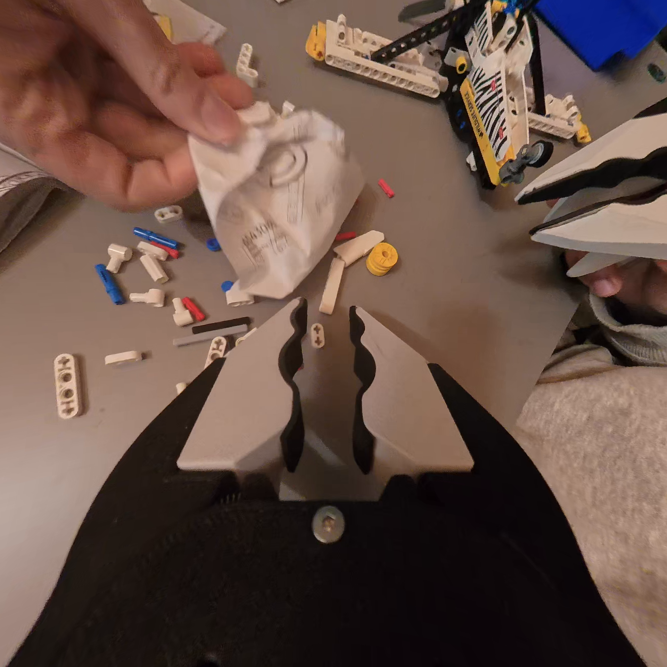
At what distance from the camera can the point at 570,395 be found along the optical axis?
20.2cm

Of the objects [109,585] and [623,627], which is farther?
[623,627]

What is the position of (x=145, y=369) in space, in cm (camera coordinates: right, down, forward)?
(-9.9, 1.9, 14.8)

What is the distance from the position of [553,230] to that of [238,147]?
0.145 metres

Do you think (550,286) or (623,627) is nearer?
(623,627)

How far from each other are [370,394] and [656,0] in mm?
518

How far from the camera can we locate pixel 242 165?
0.414ft

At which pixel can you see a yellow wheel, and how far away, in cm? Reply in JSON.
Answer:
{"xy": [381, 258], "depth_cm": 18.4}

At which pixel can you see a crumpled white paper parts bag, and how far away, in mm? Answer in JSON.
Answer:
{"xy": [278, 202], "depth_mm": 140}

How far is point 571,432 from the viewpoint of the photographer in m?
0.189

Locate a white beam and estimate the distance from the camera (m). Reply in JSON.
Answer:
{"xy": [332, 285], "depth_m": 0.179}

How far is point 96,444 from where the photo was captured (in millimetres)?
134

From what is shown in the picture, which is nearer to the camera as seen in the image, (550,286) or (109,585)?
(109,585)

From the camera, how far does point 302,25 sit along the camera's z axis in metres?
0.243

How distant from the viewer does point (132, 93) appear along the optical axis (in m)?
0.119

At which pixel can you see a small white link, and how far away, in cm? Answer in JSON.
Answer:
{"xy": [317, 335], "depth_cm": 17.2}

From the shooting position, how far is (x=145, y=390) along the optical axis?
0.476 feet

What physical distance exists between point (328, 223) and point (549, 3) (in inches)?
18.00

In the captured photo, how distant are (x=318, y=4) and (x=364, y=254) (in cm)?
25.6

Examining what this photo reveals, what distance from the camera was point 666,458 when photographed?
166 mm

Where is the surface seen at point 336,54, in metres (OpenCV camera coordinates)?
(0.002, -0.223, 0.224)
